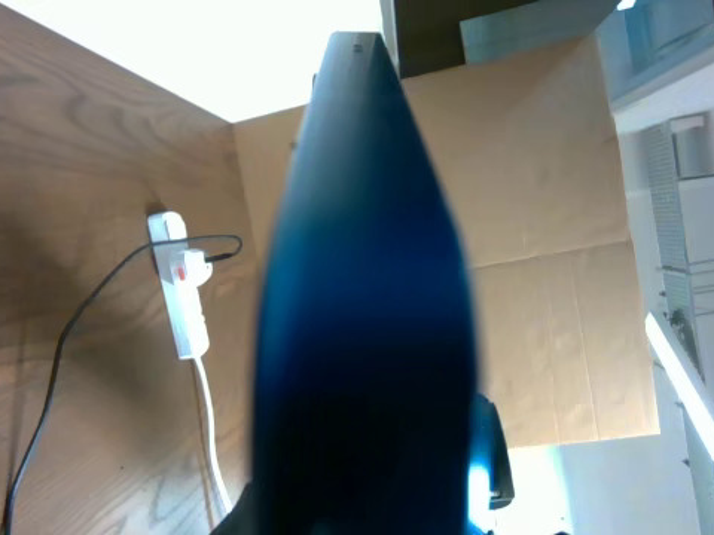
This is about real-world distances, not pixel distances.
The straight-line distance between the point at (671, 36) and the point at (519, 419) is 269.8 centimeters.
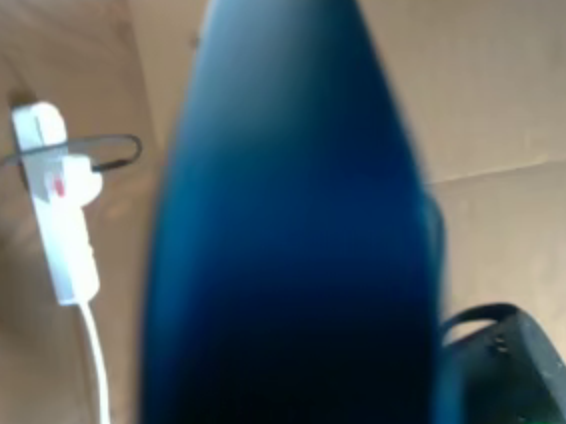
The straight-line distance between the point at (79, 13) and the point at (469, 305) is 70.3 centimeters.
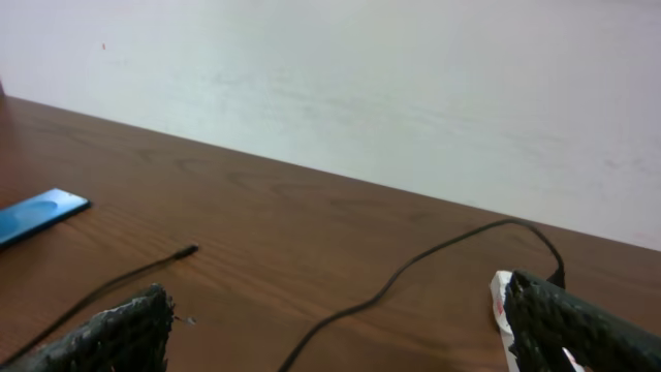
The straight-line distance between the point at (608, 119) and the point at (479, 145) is 18.4 centimeters.
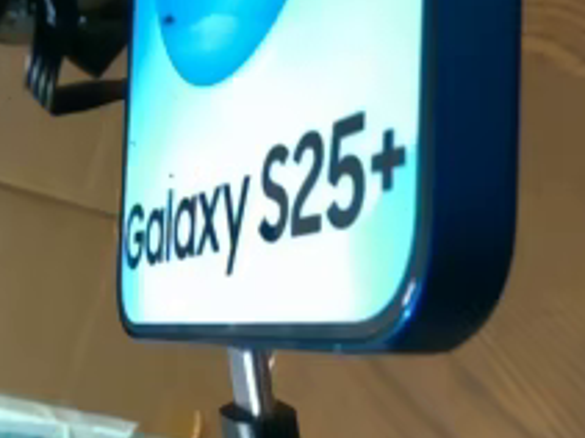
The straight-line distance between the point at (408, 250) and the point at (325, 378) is 70.0 centimeters.
